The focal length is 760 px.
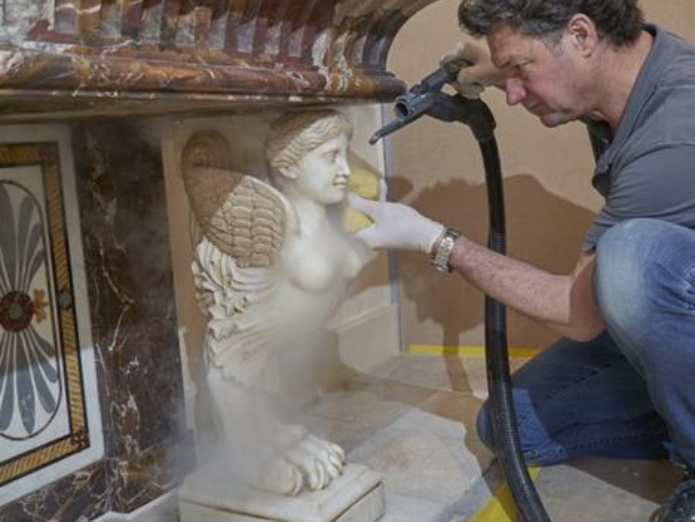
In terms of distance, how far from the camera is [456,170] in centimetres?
246

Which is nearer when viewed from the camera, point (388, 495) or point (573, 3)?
point (573, 3)

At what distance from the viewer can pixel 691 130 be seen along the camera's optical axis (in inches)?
47.7

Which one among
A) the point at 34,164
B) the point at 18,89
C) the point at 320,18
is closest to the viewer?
the point at 18,89

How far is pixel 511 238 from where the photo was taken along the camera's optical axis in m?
2.40

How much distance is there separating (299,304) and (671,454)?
0.78 m

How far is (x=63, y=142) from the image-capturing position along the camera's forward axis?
1500 millimetres

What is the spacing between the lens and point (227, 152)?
1.39 metres

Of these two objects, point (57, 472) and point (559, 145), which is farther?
point (559, 145)

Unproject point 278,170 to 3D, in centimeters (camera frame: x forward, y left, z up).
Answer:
(139, 12, 17)

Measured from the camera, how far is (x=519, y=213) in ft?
7.80

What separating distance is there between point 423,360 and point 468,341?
0.53ft

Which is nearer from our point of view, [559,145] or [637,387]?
[637,387]

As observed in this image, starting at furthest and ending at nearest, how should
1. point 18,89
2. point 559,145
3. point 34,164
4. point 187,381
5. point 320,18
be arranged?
1. point 559,145
2. point 187,381
3. point 34,164
4. point 320,18
5. point 18,89

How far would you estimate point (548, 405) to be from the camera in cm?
171

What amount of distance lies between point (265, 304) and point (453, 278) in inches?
48.2

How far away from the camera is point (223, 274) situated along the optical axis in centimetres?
142

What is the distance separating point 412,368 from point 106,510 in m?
1.12

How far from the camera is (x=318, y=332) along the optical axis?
1542 millimetres

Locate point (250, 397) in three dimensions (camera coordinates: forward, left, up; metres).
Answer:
(1.46, 0.18, -0.26)

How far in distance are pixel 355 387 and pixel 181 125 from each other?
1.15 metres

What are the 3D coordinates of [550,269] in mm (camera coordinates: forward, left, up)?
(2337, -636, -28)

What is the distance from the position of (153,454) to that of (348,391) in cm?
73
